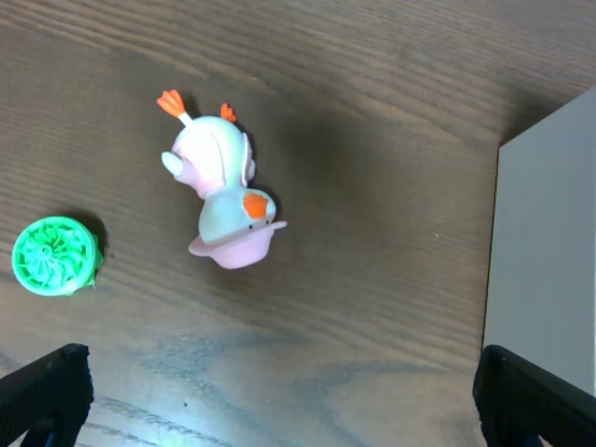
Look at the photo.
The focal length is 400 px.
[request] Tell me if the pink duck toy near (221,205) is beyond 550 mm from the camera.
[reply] No
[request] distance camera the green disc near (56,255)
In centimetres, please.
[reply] 25.0 cm
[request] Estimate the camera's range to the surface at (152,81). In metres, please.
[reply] 0.317 m
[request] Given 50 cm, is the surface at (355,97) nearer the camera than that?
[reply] Yes
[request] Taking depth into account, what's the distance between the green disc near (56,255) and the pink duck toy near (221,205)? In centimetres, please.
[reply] 11.2 cm
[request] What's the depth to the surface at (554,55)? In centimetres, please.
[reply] 38.0 cm
